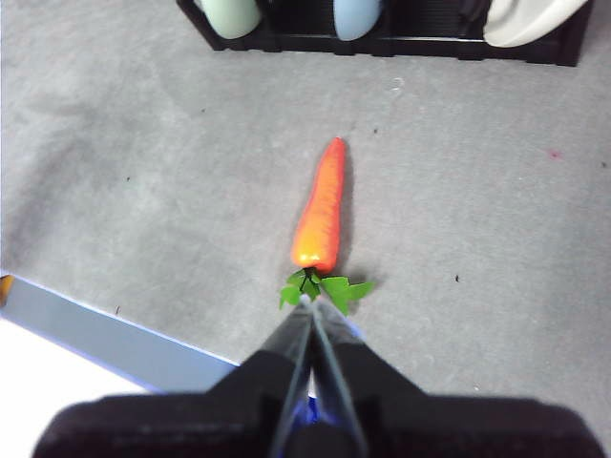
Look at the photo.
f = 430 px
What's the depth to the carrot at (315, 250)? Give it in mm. 373 mm.
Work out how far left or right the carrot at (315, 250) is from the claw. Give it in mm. Right: 3 mm.
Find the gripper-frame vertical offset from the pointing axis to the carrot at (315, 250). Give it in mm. Down: 81 mm.
